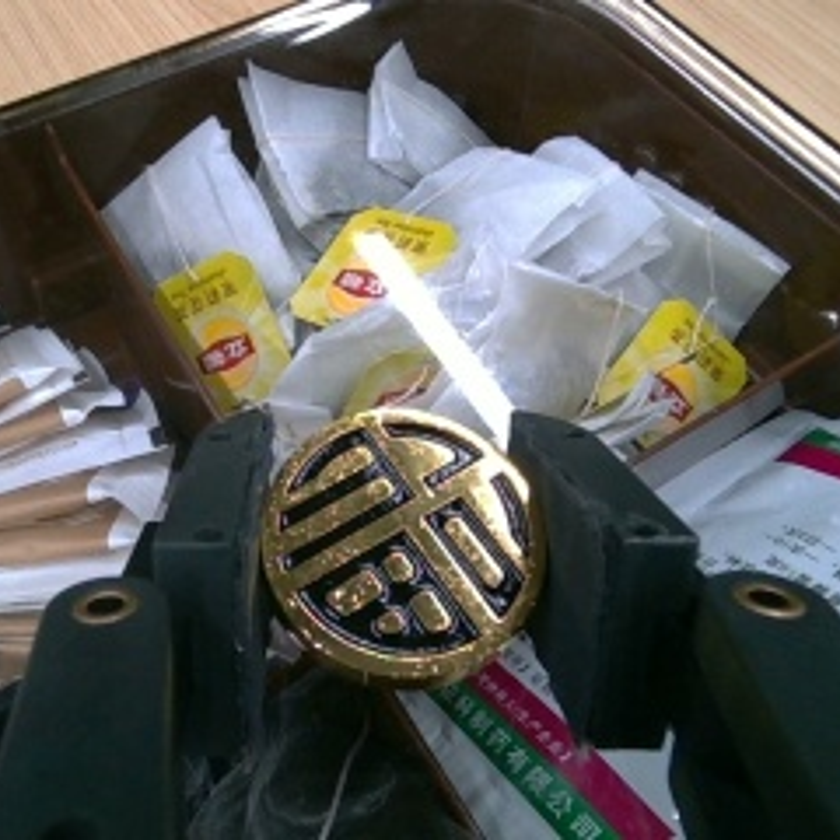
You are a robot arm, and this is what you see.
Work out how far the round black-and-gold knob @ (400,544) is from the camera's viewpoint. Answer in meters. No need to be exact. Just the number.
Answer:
0.09
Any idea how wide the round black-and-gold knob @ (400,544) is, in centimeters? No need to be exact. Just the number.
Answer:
3
